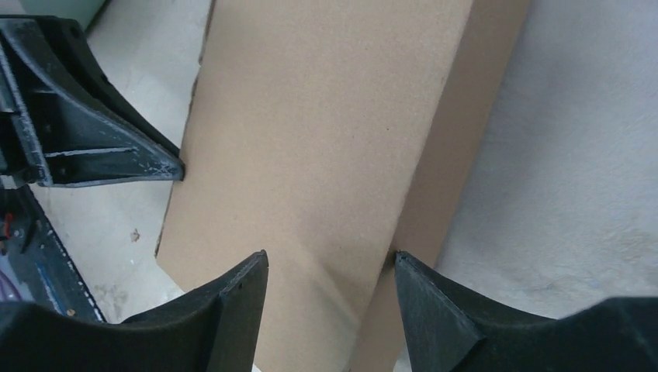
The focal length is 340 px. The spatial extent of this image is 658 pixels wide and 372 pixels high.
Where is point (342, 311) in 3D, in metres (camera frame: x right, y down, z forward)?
(0.003, 0.056, 0.153)

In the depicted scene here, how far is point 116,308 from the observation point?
39.9cm

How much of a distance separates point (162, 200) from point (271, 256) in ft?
0.75

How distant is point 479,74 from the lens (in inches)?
5.94

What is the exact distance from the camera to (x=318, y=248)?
0.16 m

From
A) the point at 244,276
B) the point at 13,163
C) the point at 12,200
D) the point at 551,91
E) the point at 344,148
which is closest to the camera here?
the point at 244,276

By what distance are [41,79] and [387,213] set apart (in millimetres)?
211

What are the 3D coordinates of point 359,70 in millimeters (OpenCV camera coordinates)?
(11, -55, 155)

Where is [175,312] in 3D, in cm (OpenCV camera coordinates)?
(-3.6, 2.8, 7.5)

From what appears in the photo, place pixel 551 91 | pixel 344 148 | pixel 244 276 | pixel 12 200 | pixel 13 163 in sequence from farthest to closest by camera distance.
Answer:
pixel 12 200
pixel 13 163
pixel 551 91
pixel 344 148
pixel 244 276

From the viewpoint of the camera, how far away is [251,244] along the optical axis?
7.74 inches

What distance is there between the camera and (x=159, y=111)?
14.26 inches

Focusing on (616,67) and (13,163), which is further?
(13,163)

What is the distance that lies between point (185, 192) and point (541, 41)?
0.808ft

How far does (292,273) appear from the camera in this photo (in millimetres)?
174

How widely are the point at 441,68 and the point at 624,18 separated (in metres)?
0.12

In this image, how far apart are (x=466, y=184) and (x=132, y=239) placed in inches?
14.29

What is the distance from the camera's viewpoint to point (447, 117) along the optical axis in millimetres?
142

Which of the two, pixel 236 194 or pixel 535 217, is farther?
pixel 236 194

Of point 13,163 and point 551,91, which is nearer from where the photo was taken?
point 551,91

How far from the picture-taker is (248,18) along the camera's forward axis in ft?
0.68

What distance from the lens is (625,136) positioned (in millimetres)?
167

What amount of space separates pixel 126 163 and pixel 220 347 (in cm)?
19.7
